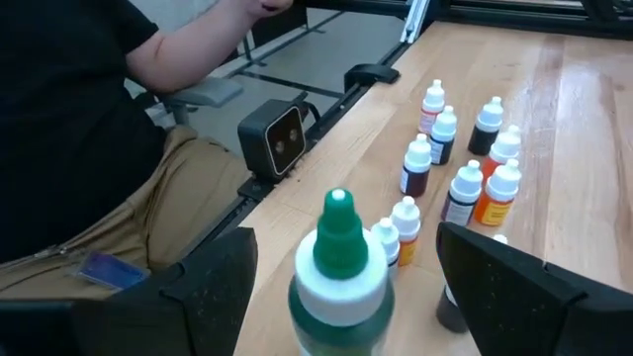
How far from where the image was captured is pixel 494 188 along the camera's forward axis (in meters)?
0.195

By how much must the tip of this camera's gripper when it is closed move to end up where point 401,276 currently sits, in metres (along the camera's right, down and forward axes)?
(0.039, 0.039, 0.081)

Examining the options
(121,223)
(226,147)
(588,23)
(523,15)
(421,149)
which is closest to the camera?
(421,149)

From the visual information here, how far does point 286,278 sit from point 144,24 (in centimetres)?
70.3

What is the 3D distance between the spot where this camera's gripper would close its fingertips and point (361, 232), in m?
0.028

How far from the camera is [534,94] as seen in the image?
0.334m

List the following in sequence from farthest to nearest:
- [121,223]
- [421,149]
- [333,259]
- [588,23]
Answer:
1. [121,223]
2. [588,23]
3. [421,149]
4. [333,259]

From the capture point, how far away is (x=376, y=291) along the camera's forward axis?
0.086 meters

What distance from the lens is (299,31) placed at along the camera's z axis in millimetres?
2909

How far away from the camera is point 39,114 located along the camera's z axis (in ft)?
1.410

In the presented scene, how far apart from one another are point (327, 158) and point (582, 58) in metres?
0.360

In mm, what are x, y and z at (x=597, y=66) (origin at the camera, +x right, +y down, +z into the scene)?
(328, -132, 371)

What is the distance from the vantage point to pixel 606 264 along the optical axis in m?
0.187

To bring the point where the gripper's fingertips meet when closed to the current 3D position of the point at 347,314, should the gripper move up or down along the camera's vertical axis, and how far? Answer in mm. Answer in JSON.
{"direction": "down", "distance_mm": 18}

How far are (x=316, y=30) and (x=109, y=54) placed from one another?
2.651 metres

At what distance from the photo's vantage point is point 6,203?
0.416 m

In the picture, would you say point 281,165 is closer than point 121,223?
Yes

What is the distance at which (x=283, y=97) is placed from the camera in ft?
6.592

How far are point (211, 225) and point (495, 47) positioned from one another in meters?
0.429

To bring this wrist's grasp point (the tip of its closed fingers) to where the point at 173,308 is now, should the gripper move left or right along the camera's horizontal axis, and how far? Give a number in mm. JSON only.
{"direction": "left", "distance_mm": 36}

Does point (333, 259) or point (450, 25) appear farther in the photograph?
point (450, 25)

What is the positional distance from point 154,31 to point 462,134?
68.4 cm

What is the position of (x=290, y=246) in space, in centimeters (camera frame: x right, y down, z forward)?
(-1.8, 4.4, 21.1)

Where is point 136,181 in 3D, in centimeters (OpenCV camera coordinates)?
(-32.0, 0.3, 56.2)

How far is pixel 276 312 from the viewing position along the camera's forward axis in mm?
179

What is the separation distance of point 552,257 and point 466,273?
146 mm

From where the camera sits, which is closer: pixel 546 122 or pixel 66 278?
pixel 546 122
